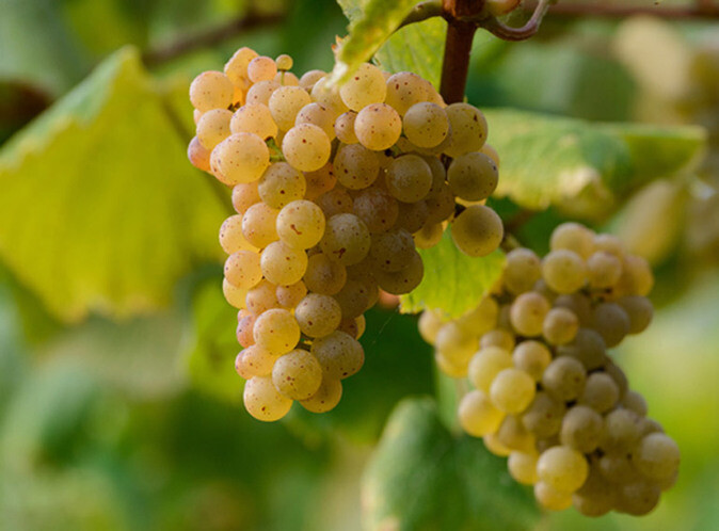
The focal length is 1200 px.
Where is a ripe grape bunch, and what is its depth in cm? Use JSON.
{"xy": [332, 208], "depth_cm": 33.4}
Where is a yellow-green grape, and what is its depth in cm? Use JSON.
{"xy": [465, 129], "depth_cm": 34.0}
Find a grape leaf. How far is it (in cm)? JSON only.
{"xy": [452, 278], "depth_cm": 40.2}
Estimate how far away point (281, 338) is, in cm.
32.2
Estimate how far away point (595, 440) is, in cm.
42.1
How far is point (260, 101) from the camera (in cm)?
34.3
